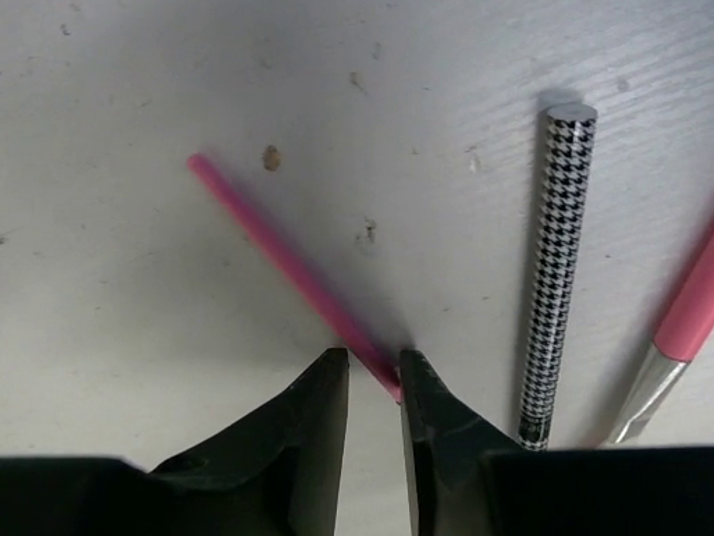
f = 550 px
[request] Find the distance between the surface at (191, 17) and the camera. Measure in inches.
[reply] 4.0 inches.
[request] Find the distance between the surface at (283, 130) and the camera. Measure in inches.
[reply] 4.4 inches.
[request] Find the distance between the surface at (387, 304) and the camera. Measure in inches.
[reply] 5.4 inches.
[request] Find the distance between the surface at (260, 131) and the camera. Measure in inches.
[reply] 4.5 inches.
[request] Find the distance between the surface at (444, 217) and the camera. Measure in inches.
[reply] 4.8 inches.
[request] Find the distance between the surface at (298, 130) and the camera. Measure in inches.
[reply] 4.4 inches.
